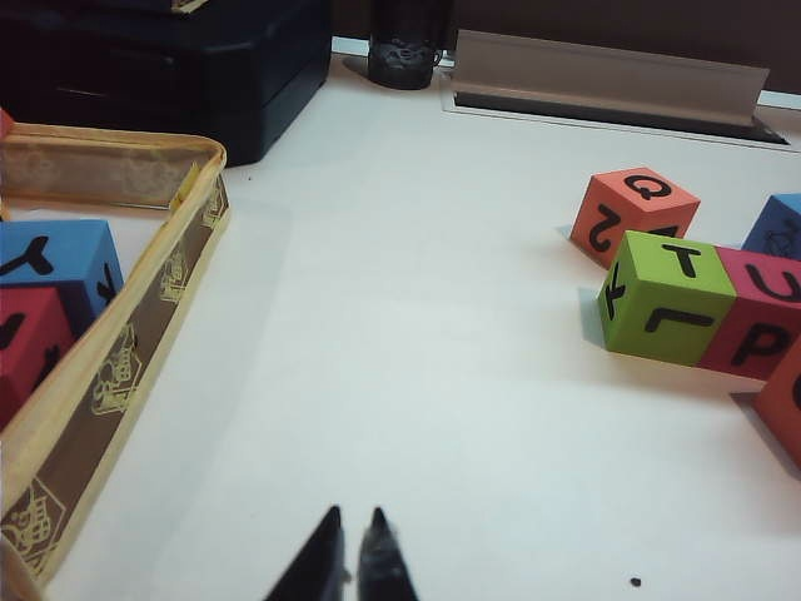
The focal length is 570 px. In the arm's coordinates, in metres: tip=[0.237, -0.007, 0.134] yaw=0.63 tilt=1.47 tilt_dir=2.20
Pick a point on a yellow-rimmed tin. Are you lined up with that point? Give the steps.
Yellow-rimmed tin: pixel (127, 377)
Going straight down, the gripper lands: below the picture
Offset right in the picture ~ -0.107 m
Offset up in the picture ~ 0.124 m
Picture right, in the arm's axes = (cos(yaw), sin(yaw)) = (cos(0.63), sin(0.63)) = (0.808, 0.589)
Picture up, in the arm's axes = (-sin(yaw), cos(yaw)) = (-0.589, 0.808)
Move = offset right * picture right + offset up * picture up = -0.107 * (0.808, 0.589) + 0.124 * (-0.589, 0.808) = (-0.159, 0.037) m
Target = tip + move = (0.237, -0.007) + (-0.159, 0.037) = (0.078, 0.030) m
Distance to move = sqrt((-0.159)**2 + 0.037**2) = 0.163 m
Lined up (within 0.02 m)? 0.163 >= 0.02, so no
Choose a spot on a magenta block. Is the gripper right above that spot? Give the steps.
Magenta block: pixel (764, 314)
Going straight down, the gripper lands: below the picture
Offset right in the picture ~ 0.191 m
Offset up in the picture ~ 0.180 m
Picture right, in the arm's axes = (cos(yaw), sin(yaw)) = (cos(0.63), sin(0.63)) = (0.808, 0.589)
Picture up, in the arm's axes = (-sin(yaw), cos(yaw)) = (-0.589, 0.808)
Move = offset right * picture right + offset up * picture up = 0.191 * (0.808, 0.589) + 0.180 * (-0.589, 0.808) = (0.048, 0.258) m
Target = tip + move = (0.237, -0.007) + (0.048, 0.258) = (0.285, 0.251) m
Distance to move = sqrt(0.048**2 + 0.258**2) = 0.262 m
Lined up (within 0.02 m)? 0.262 >= 0.02, so no
